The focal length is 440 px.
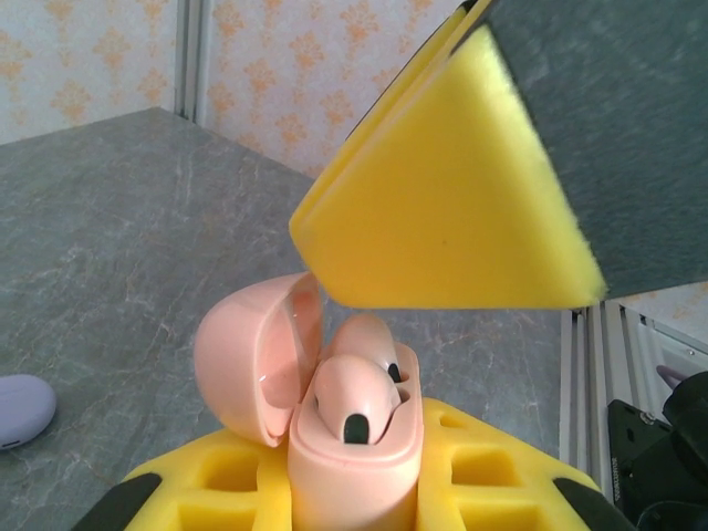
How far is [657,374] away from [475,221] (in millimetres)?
603

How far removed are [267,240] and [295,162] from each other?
26.8 centimetres

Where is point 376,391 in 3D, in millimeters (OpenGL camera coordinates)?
(4, -18, -63)

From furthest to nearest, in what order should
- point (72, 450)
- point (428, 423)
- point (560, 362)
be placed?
point (560, 362), point (72, 450), point (428, 423)

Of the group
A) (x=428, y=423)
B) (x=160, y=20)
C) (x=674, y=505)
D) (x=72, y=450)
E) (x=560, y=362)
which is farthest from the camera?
(x=160, y=20)

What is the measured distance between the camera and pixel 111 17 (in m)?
0.581

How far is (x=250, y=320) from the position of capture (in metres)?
0.064

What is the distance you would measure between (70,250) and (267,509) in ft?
1.481

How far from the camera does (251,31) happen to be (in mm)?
668

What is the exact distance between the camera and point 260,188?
1.999ft

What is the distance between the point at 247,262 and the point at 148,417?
20.2 cm

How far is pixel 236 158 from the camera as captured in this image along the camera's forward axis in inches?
25.89

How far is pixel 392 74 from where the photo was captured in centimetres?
61.2

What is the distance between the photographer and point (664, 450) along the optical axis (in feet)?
1.160

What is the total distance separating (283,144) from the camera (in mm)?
737

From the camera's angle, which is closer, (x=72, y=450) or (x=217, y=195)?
(x=72, y=450)

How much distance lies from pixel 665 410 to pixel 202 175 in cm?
56.7

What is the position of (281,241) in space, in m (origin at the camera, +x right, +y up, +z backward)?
(-0.081, 0.030, -0.526)

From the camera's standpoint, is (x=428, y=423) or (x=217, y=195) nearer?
(x=428, y=423)

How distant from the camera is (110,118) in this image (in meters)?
0.647

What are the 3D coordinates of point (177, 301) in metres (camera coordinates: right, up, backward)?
(-0.160, -0.033, -0.407)

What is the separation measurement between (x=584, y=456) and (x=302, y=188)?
0.476 metres
